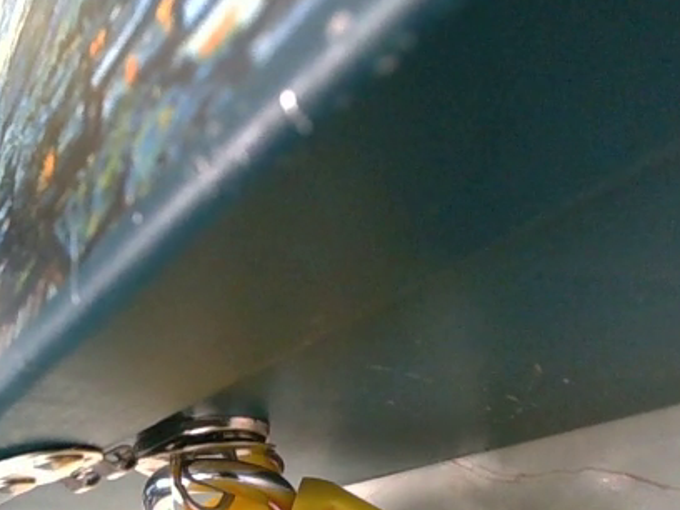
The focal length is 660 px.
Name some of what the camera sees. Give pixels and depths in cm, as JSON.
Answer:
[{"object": "hasp", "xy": [62, 465], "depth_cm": 7.9}, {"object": "padlock", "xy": [224, 477], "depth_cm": 8.1}]

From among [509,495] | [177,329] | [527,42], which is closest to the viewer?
[527,42]

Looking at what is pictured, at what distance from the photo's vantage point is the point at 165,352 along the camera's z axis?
0.188 feet

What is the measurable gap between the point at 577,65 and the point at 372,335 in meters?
0.03

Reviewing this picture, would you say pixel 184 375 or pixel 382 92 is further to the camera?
pixel 184 375

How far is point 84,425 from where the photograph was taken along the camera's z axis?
73 millimetres

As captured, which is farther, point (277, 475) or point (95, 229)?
point (277, 475)

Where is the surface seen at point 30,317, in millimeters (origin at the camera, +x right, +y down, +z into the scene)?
(-28, 6, 57)

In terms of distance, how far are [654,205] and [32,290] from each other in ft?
0.17

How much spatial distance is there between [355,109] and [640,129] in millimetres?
16

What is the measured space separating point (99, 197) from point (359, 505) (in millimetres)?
52

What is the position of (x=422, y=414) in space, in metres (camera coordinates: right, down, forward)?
(0.010, 0.020, 0.085)

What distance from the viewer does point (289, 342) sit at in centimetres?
5.9

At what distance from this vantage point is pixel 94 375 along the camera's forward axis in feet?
0.20

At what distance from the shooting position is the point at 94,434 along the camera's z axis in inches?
3.00

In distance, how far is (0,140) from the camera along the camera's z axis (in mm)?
81

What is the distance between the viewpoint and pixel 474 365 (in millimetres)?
70

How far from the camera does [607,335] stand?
2.51 inches
